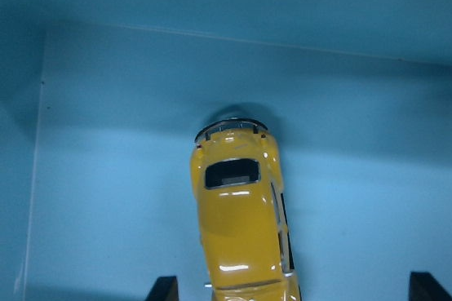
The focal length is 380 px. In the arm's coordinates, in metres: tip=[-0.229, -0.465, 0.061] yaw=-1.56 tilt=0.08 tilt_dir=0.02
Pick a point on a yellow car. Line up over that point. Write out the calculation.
Yellow car: at (234, 162)
Where the gripper would land: (287, 265)
Error right in the picture ≈ -0.025 m
Error up in the picture ≈ 0.052 m
Picture right, in the arm's axes = (cos(yaw), sin(yaw)) = (cos(-1.56), sin(-1.56)) = (0.011, -1.000)
Picture up, in the arm's axes = (-sin(yaw), cos(yaw)) = (1.000, 0.011)
Move = error right × picture right + error up × picture up = -0.025 × (0.011, -1.000) + 0.052 × (1.000, 0.011) = (0.052, 0.026) m
Target = tip + move = (-0.229, -0.465) + (0.052, 0.026) = (-0.177, -0.439) m
Distance to move = √(0.052² + 0.026²) = 0.058 m
Lined up to begin with (within 0.02 m)? 0.058 ≥ 0.02, so no
